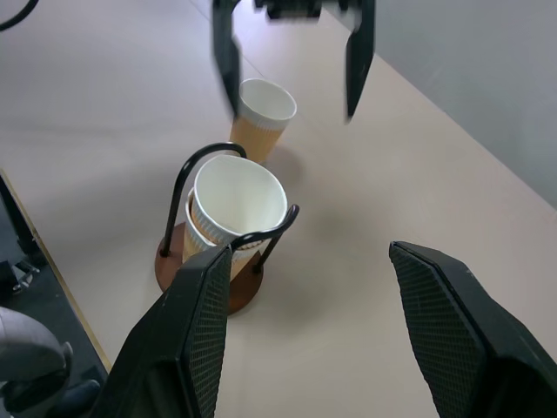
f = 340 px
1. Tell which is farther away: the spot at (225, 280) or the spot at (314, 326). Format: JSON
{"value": "spot at (314, 326)"}
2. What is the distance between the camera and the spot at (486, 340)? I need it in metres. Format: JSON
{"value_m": 0.061}
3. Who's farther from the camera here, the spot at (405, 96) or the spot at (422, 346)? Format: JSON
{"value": "spot at (405, 96)"}
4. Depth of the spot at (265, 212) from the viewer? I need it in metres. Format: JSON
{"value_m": 0.281}
